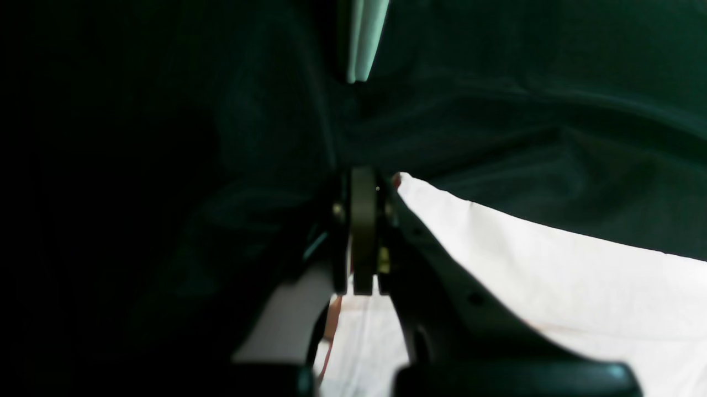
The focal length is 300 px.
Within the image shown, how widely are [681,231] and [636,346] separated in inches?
4.51

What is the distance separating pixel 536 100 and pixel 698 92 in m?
0.148

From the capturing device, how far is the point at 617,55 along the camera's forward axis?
26.9 centimetres

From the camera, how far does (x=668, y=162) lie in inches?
10.19

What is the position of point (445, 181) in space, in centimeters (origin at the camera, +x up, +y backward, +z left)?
(1.7, -26.1, -7.5)

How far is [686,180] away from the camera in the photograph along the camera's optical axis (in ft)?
0.843

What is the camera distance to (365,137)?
264 mm

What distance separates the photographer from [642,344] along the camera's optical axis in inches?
8.64

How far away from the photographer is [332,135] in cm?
26.3

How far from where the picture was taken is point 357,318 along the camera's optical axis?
0.822ft

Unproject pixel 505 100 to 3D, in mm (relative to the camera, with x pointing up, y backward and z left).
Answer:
(91, -267, -130)

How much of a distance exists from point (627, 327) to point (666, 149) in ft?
0.532

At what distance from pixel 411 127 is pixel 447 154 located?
0.039 m

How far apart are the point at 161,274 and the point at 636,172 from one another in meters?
0.418

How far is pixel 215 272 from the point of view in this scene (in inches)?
9.92

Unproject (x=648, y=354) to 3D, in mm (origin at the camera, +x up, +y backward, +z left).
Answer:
(-115, -219, -216)

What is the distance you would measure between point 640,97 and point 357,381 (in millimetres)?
352

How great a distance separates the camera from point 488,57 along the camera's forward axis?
27.2 cm
